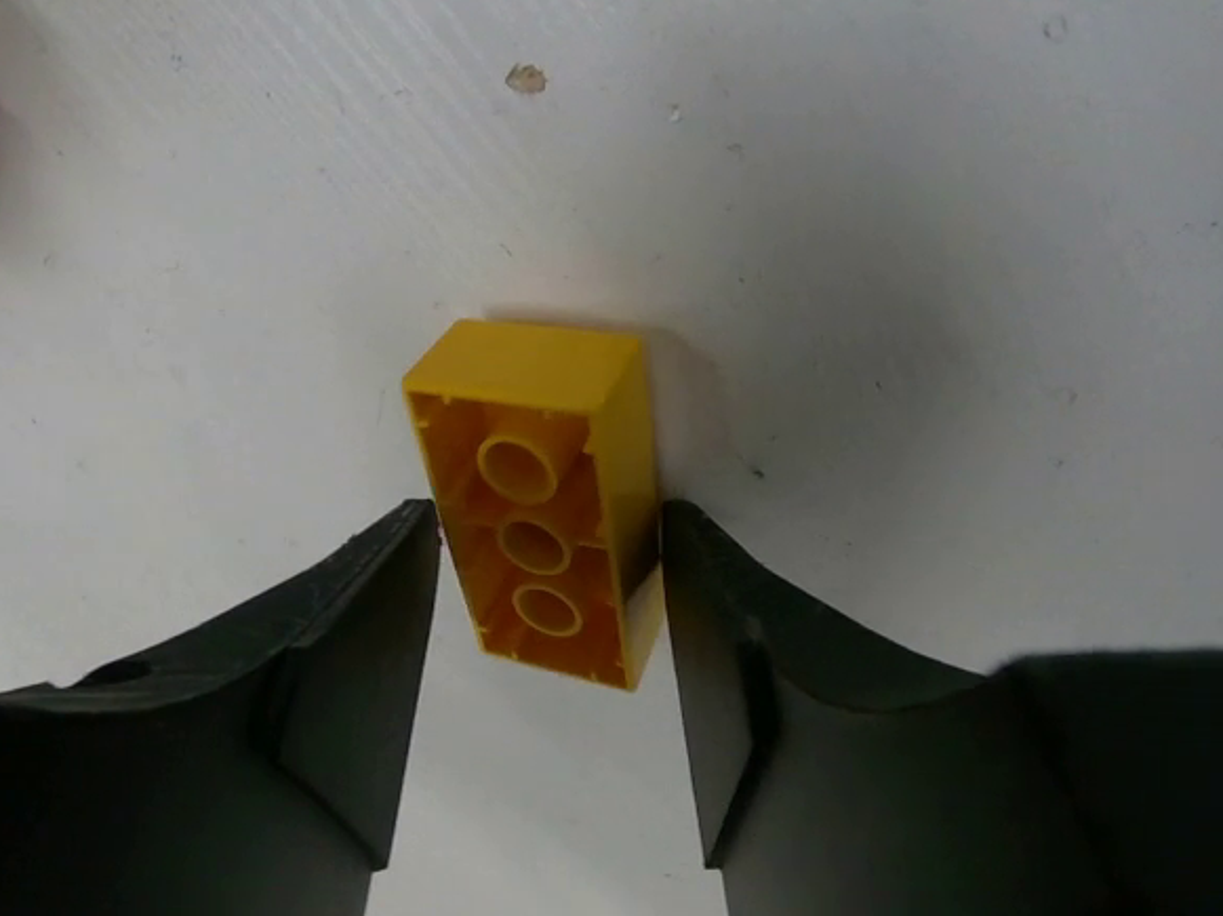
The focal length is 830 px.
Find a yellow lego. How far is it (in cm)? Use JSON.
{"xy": [531, 413], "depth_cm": 11.6}
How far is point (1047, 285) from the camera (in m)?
0.10
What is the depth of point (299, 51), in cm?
11.9
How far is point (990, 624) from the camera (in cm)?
13.7
